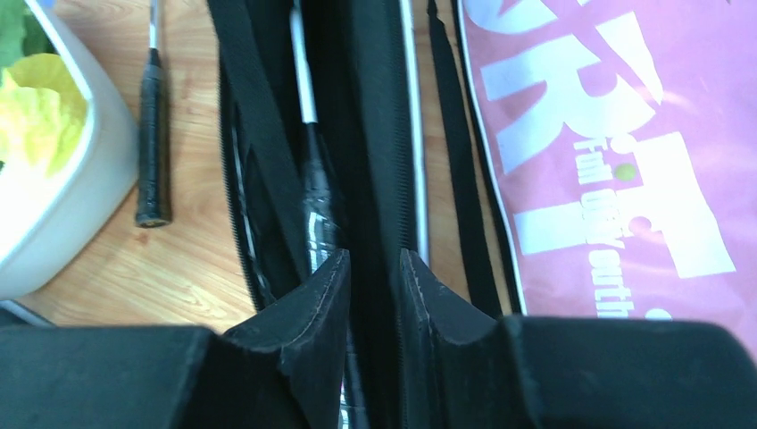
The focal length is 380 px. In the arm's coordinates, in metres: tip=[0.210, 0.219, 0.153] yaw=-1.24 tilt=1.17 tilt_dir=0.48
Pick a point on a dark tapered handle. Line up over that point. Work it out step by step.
Dark tapered handle: at (153, 200)
Where the gripper would land: (428, 284)
Error right in the picture ~ -0.261 m
Error up in the picture ~ 0.086 m
Picture right, in the arm's axes = (cos(yaw), sin(yaw)) = (cos(-1.24), sin(-1.24)) = (0.325, -0.946)
Picture up, in the arm's axes = (-sin(yaw), cos(yaw)) = (0.946, 0.325)
Move = error right * picture right + error up * picture up = -0.261 * (0.325, -0.946) + 0.086 * (0.946, 0.325) = (-0.003, 0.275) m
New position = tip + move = (0.210, 0.219) + (-0.003, 0.275) = (0.207, 0.494) m
Distance to move = sqrt((-0.003)**2 + 0.275**2) = 0.275 m
Lined up already (within 0.02 m)? 0.275 >= 0.02, so no
